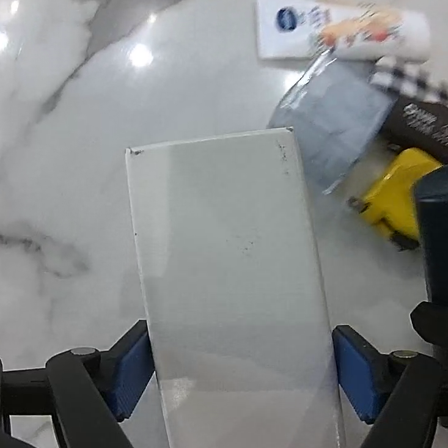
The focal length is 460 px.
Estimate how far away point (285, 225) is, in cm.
14.2
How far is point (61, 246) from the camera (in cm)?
21.6
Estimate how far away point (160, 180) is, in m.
0.142
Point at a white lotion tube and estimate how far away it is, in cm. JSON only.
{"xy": [292, 27], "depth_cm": 27.4}
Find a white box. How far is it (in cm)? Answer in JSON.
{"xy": [224, 237], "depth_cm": 14.1}
